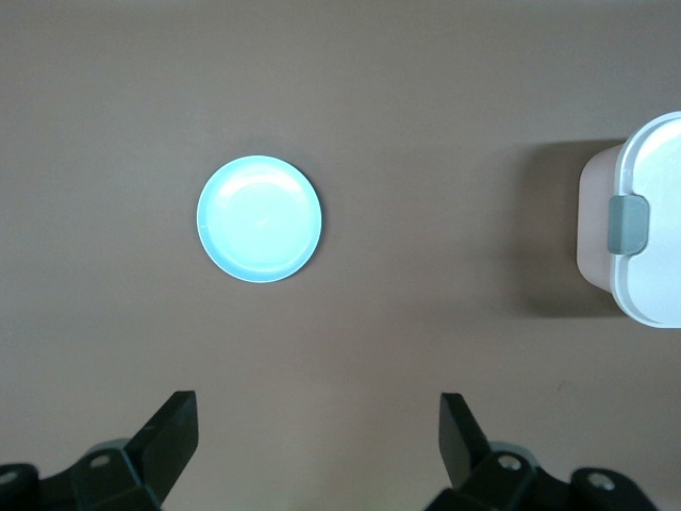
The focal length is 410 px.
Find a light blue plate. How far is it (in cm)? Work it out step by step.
Pixel: (259, 212)
Endpoints: (259, 155), (259, 282)
Size in the image = 282 - 155 = 127 px
Real size ~ 18.6 cm
Distance from the camera = focal length * real size / size in the image = 410 * 18.6 / 127 = 60.0 cm
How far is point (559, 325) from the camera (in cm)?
62.1
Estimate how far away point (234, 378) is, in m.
0.657
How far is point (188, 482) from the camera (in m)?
0.686
